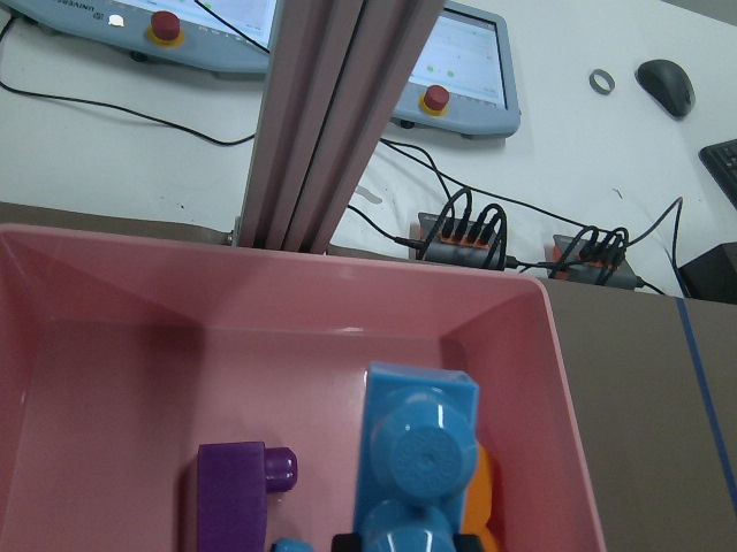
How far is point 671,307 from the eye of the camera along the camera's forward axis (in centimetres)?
52.5

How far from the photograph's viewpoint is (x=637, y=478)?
1.408 ft

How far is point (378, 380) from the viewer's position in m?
0.16

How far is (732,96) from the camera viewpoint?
0.95m

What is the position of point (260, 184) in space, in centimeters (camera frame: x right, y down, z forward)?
(-6.3, -5.5, 31.0)

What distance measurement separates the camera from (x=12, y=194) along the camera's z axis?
0.48m

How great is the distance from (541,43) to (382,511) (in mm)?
856

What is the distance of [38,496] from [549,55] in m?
0.84

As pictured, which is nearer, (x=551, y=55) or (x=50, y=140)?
(x=50, y=140)

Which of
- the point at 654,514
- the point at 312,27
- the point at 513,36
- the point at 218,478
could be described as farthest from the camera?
the point at 513,36

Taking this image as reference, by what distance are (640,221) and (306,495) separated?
1.977 ft

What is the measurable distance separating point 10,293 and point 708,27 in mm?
1241

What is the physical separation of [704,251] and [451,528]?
750 millimetres

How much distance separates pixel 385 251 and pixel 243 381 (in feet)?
0.84

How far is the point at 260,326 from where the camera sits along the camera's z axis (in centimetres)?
38.0

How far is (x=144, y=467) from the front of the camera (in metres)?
0.32

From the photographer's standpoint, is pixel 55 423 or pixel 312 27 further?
pixel 55 423

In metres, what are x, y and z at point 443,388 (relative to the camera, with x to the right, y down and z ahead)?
(0.022, 0.032, 0.155)

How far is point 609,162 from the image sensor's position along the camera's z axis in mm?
764

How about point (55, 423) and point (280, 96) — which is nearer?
point (280, 96)

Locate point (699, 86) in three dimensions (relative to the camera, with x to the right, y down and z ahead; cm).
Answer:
(57.5, -33.5, 92.8)

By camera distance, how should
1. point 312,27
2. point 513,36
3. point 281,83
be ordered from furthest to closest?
point 513,36, point 281,83, point 312,27

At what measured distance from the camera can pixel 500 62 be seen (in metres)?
0.73
